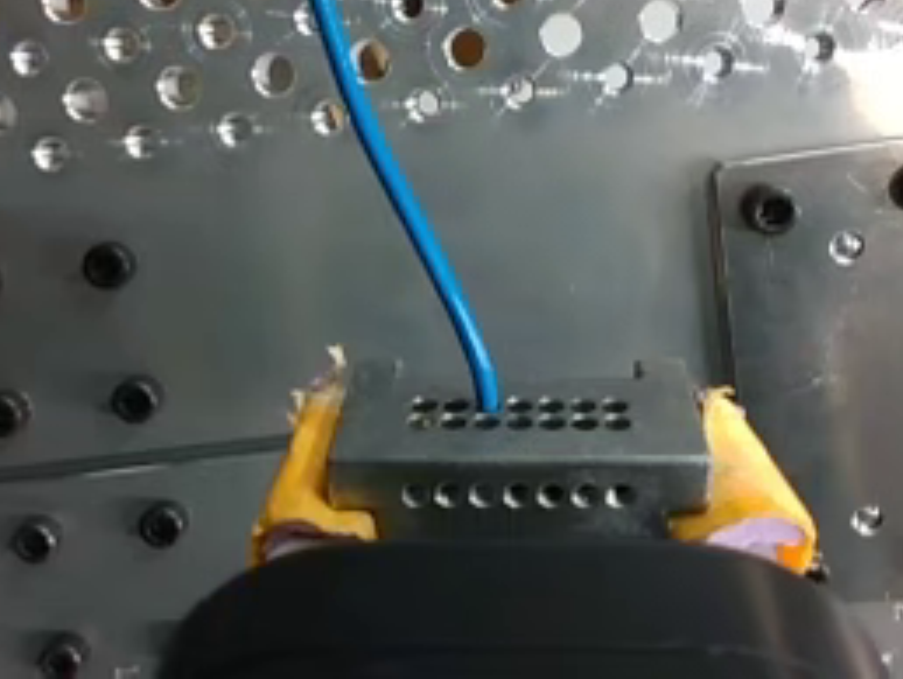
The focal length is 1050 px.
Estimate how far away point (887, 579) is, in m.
0.23
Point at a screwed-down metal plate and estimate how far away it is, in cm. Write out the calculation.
Position in the image: (845, 267)
Endpoints: (840, 153), (862, 601)
Apparent span = sqrt((862 - 840)^2 + (601 - 153)^2) = 449 px
True span ≈ 9.8 cm
Distance from the camera = focal length * true span / apparent span = 1050 * 9.8 / 449 = 22.9 cm
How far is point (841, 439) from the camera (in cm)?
22.5
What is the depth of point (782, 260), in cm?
21.7
